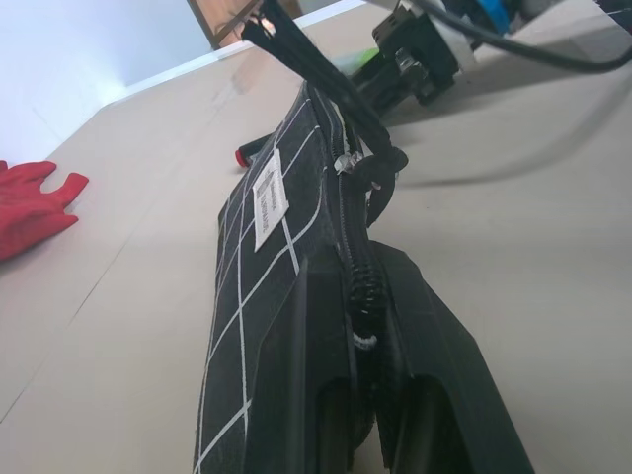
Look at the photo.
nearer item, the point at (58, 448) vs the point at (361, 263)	The point at (361, 263).
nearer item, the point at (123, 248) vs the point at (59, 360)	The point at (59, 360).
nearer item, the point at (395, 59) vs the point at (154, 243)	The point at (395, 59).
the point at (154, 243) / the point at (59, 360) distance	107 mm.
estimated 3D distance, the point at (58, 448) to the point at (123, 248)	168 mm.
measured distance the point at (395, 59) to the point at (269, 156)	115 mm.
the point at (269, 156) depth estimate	198 mm.
